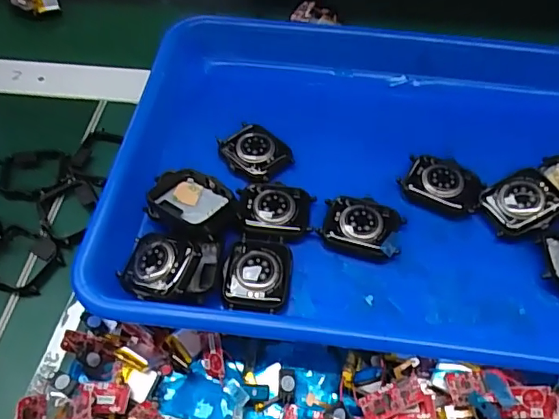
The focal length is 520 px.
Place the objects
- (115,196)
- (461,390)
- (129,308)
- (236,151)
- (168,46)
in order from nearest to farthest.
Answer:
(461,390)
(129,308)
(115,196)
(236,151)
(168,46)

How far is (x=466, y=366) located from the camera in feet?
0.80

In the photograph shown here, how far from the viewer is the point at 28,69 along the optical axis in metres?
0.42

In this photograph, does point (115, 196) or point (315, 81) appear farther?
point (315, 81)

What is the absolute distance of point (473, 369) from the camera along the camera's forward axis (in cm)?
24.3

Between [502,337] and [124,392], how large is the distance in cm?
19.2

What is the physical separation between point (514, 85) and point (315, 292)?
9.10 inches

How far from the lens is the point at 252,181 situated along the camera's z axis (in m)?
0.32

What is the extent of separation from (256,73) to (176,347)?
0.21 meters

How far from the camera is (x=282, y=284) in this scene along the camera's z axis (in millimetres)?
283

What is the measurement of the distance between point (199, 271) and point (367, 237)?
97 millimetres

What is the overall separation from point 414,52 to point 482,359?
23.1 centimetres

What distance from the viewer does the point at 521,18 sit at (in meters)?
1.91

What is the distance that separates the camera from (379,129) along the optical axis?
36.0 cm

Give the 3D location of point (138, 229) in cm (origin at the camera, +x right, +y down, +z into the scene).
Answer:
(-8.4, 1.2, 30.5)

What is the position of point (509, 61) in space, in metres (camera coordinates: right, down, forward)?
(0.167, -0.108, 0.382)

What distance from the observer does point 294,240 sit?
301mm

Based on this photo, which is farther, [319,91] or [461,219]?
[319,91]

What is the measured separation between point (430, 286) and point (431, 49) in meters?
0.19

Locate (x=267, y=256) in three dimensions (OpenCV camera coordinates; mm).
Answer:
(-7, 26, 287)

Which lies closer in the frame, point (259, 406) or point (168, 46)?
point (259, 406)

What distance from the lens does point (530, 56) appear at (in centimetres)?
37.7

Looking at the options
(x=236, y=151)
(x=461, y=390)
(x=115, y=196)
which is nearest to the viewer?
(x=461, y=390)
